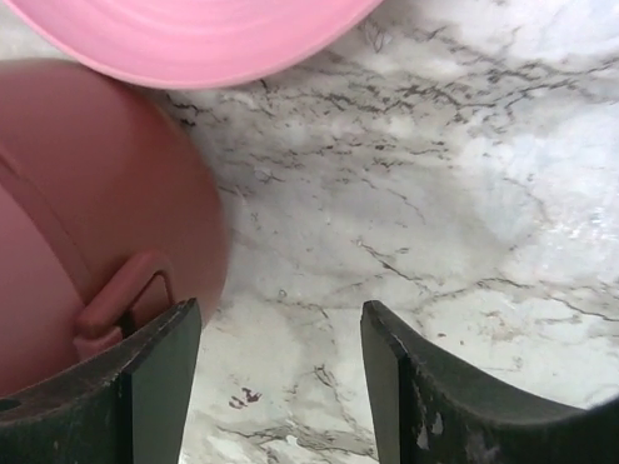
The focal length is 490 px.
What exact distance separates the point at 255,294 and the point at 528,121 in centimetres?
13.5

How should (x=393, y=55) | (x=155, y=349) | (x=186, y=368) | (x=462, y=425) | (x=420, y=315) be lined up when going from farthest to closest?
(x=420, y=315) > (x=393, y=55) > (x=186, y=368) > (x=155, y=349) > (x=462, y=425)

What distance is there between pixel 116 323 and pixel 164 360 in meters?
0.022

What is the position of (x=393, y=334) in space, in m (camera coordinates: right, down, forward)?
(0.019, 0.023, 0.110)

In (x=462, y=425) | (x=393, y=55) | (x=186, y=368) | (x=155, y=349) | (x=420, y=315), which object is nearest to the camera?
(x=462, y=425)

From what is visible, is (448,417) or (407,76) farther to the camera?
(407,76)

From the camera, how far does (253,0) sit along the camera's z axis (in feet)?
0.570

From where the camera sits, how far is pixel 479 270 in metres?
0.194

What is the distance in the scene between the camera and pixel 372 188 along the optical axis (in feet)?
0.636

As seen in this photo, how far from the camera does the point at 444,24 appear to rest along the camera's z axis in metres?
0.165

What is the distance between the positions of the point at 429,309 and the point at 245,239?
8.5 cm

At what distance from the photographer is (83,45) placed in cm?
18.0

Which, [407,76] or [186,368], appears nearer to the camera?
[186,368]

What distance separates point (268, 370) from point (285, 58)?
0.507 ft

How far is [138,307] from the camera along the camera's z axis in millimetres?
131

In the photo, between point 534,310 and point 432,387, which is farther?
point 534,310

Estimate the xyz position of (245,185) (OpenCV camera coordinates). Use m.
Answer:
(-0.027, -0.020, 0.210)

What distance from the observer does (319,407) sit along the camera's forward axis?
0.804ft

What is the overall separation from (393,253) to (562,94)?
0.082 meters

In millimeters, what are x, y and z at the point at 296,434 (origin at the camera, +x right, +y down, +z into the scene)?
(-7, 108, 257)

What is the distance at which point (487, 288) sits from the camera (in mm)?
195

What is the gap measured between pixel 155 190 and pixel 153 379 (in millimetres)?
76

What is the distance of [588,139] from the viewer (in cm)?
16.5
